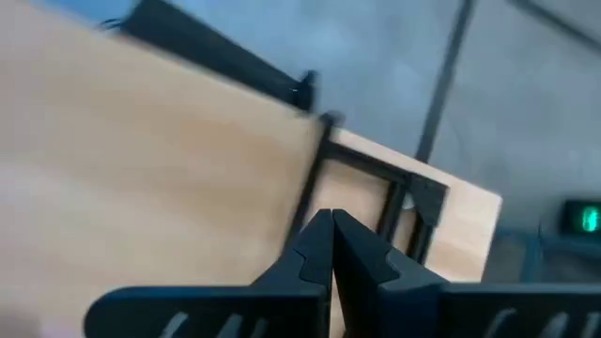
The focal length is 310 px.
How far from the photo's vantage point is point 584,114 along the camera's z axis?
1.538m

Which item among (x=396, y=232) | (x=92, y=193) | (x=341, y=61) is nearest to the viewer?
(x=92, y=193)

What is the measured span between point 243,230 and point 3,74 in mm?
305

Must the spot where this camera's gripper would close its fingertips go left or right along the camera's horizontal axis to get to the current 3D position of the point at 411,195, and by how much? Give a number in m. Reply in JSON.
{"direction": "right", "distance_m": 0.134}

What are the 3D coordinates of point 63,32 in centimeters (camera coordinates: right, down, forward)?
(-26.6, -15.2, 33.5)

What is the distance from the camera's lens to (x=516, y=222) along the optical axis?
1396mm

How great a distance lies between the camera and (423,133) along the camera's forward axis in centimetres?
128.2

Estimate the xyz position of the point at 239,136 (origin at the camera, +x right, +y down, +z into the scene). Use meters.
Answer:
(-0.079, -0.041, 0.379)

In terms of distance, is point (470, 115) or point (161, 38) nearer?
point (161, 38)

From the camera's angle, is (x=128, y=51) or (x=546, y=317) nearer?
(x=546, y=317)

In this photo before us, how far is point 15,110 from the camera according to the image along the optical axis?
1.061 ft

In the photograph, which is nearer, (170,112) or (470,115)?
(170,112)

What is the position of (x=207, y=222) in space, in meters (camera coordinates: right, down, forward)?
(-0.116, 0.064, 0.367)

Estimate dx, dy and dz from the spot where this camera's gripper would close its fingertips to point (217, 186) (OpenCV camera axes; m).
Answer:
(-0.115, 0.002, 0.262)

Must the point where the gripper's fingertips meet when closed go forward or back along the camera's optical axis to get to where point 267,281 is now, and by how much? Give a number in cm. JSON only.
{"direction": "back", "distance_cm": 4.9}

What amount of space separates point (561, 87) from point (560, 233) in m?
0.716

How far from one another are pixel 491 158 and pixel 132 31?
57.73 inches

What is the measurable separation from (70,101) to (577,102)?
204.1cm

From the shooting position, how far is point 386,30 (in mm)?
1260

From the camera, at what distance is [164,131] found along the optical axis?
359 mm

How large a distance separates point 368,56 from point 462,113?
499 mm

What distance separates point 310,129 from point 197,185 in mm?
156

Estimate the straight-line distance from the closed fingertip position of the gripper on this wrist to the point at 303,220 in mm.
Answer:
287

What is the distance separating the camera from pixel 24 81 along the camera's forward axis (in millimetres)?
326

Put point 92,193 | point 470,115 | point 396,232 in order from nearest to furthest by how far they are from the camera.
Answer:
point 92,193
point 396,232
point 470,115

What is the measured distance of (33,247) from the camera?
12.73 inches

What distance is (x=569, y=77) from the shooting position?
152.9cm
